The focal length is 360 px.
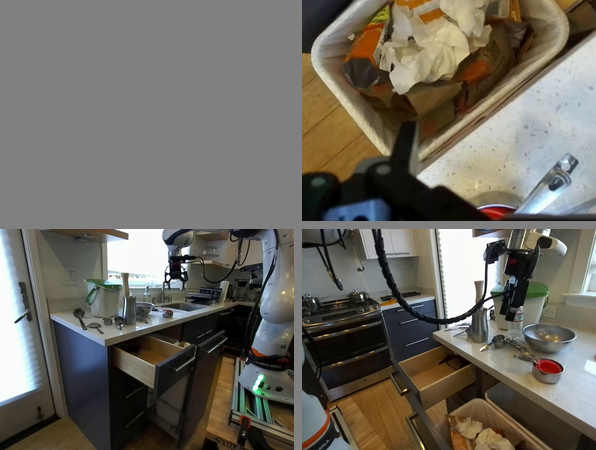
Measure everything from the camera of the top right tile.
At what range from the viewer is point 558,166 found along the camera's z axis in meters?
0.344

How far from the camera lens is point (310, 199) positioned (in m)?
0.101

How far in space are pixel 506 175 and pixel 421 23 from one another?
314 mm

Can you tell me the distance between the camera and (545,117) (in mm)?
368

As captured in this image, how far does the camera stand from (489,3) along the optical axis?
58.4 cm

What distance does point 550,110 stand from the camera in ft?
1.204

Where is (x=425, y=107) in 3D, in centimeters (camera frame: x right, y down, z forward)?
(-3.6, -0.5, 55.3)

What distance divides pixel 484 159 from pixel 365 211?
0.276 metres

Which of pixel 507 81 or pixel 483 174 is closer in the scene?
pixel 483 174

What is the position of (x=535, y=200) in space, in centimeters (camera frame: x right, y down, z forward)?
(7.9, 8.2, 33.2)

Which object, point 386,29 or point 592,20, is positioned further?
point 592,20

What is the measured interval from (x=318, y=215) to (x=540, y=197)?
267mm

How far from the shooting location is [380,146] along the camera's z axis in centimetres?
61.6

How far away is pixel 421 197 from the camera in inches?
3.79

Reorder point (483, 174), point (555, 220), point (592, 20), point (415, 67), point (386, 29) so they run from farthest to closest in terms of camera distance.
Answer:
point (592, 20) → point (386, 29) → point (415, 67) → point (483, 174) → point (555, 220)

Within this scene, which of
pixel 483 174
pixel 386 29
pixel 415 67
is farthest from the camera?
pixel 386 29

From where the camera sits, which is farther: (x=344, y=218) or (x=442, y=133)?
(x=442, y=133)

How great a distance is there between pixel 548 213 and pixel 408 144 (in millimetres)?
289

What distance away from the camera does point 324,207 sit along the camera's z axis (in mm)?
100

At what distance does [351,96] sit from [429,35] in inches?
6.85

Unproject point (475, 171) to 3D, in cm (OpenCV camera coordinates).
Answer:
(2.8, 6.5, 38.4)

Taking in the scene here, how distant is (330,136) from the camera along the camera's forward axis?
1.387 meters

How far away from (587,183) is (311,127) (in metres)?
1.218
